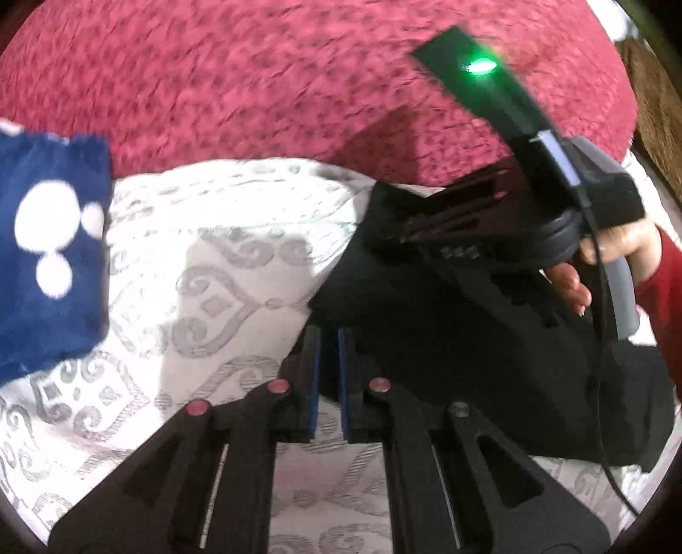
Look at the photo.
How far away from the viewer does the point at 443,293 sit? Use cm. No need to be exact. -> 17 centimeters
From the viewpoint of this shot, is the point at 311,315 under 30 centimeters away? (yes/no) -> yes
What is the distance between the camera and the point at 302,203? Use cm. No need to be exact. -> 17 centimeters
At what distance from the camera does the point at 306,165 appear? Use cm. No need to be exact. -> 19 centimeters
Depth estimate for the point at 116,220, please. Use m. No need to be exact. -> 0.13 meters
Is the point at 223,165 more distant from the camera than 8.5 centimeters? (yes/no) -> yes
